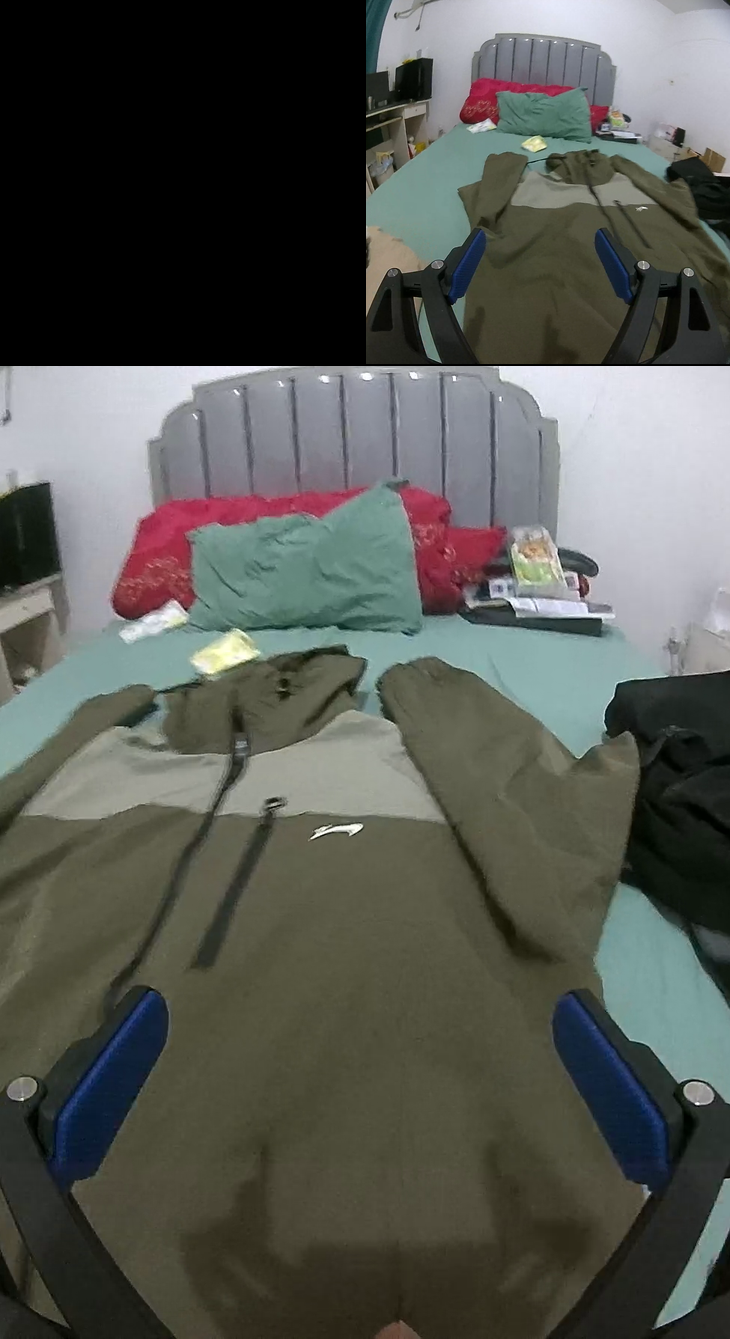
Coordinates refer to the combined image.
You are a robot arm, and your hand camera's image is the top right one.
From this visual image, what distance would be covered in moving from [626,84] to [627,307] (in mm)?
2015

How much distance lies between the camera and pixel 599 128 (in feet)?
3.895

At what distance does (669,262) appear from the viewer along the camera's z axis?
260 millimetres

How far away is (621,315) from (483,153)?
0.703 meters

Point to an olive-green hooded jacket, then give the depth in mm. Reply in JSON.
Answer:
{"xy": [558, 238], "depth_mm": 314}

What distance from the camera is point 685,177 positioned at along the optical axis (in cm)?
51.8

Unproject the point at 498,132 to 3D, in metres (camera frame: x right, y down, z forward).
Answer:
(-0.306, -0.313, 1.025)

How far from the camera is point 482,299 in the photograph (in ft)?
0.606

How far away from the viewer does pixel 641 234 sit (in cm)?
33.7

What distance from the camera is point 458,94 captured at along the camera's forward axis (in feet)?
4.559

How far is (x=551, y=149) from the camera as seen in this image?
81.4 centimetres

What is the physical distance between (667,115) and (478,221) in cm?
247.8

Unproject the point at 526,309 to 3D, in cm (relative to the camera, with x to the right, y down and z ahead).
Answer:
(-2.6, 17.0, 18.4)

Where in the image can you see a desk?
[383, 123]

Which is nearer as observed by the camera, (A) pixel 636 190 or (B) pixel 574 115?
(A) pixel 636 190

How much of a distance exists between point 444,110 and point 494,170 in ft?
4.811

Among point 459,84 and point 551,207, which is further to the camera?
point 459,84

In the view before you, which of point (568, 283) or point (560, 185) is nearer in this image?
point (568, 283)

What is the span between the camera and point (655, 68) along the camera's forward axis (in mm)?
1452
